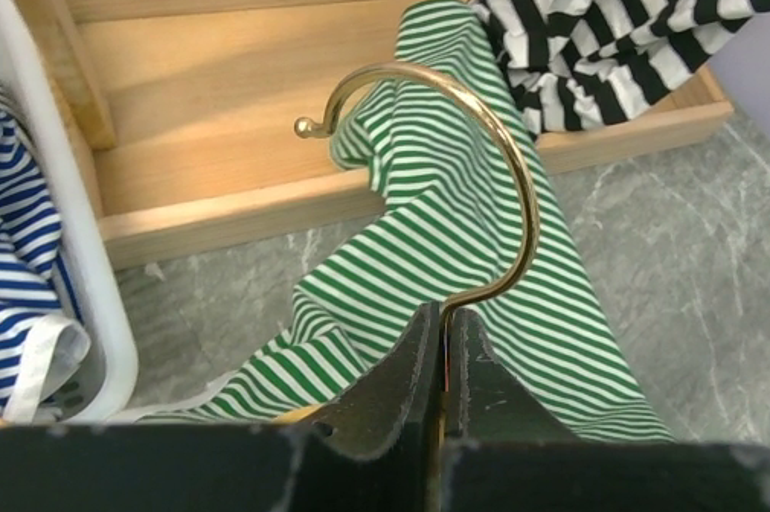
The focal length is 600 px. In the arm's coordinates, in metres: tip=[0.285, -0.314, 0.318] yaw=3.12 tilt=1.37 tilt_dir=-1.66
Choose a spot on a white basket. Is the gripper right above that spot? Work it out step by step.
White basket: at (104, 378)
Where the gripper would land: (340, 469)
Gap right in the image ≈ -0.130 m
Gap up in the image ≈ 0.024 m
Image right, in the arm's axes = (cos(yaw), sin(yaw)) = (cos(3.12), sin(3.12)) = (-1.000, 0.022)
Image up, in the arm's axes = (-sin(yaw), cos(yaw)) = (-0.022, -1.000)
Move = gap right × image right + gap up × image up = -0.130 × (-1.000, 0.022) + 0.024 × (-0.022, -1.000) = (0.129, -0.027) m
Goal = tip + move = (0.285, -0.314) + (0.129, -0.027) = (0.414, -0.341) m
Length of the move = √(0.129² + (-0.027)²) = 0.132 m
Lined up (within 0.02 m)? 0.132 ≥ 0.02, so no
